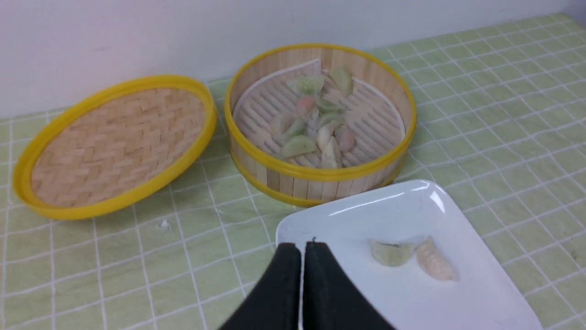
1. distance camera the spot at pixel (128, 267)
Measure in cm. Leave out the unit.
46.7
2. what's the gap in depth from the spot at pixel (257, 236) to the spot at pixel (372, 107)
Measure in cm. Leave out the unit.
12.8
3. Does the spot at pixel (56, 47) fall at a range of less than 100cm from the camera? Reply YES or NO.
YES
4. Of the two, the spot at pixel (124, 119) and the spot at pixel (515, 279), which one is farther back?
spot at pixel (124, 119)
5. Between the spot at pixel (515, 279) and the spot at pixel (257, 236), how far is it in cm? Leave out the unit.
30.6
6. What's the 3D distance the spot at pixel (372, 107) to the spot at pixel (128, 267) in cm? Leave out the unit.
39.8
